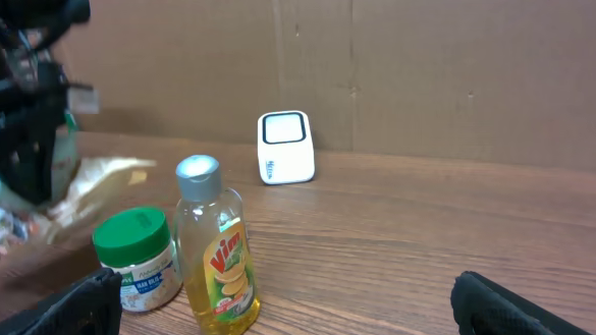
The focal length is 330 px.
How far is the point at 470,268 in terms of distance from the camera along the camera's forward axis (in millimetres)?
347

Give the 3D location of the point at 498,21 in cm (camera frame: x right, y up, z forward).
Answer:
(29.2, 21.2, 47.7)

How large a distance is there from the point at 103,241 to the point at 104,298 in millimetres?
246

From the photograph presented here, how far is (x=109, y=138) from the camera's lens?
83.5cm

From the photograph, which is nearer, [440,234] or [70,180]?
[70,180]

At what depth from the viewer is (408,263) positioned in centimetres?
36.1

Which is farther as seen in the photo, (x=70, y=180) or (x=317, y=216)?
(x=317, y=216)

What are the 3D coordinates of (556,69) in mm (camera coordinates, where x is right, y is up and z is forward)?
(374, 141, 475)

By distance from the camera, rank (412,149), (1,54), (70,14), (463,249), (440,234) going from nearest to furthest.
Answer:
(1,54) < (70,14) < (463,249) < (440,234) < (412,149)

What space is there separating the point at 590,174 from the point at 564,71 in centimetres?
16.3

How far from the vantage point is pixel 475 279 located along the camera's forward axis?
0.281 feet

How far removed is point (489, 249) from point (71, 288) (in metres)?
0.403

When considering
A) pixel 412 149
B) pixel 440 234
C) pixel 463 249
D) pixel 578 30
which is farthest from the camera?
pixel 412 149

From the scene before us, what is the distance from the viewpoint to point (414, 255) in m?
0.372

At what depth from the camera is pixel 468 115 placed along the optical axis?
0.545m

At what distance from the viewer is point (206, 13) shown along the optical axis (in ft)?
2.119

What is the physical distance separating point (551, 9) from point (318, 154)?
1.354 feet

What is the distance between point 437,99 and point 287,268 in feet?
1.250

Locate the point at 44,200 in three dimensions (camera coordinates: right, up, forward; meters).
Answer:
(-0.241, -0.031, 0.310)

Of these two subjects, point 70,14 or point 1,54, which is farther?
point 70,14

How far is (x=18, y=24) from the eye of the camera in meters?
0.256

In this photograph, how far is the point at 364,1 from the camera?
0.531 m

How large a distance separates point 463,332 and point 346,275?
0.881 ft
